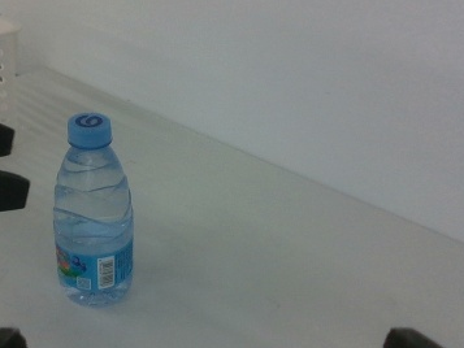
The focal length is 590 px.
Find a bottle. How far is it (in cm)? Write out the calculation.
Pixel: (91, 211)
Edges: (53, 209), (131, 209)
Span in the image = 131 − 53 = 78 px
Real span ≈ 6.1 cm
Distance = focal length × real span ÷ span in the image = 590 × 6.1 ÷ 78 = 46.1 cm
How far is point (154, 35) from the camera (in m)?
0.769
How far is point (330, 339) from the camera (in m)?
0.497
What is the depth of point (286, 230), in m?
0.625
